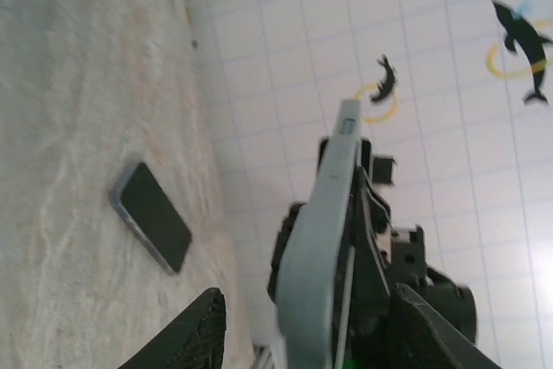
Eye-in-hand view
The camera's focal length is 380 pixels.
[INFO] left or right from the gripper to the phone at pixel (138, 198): Left.
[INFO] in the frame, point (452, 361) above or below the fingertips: Below.
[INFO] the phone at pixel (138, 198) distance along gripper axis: 0.300 m.
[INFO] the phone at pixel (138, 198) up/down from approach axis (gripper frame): Down by 0.148 m.
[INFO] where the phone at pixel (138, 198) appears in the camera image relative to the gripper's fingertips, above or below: Above.
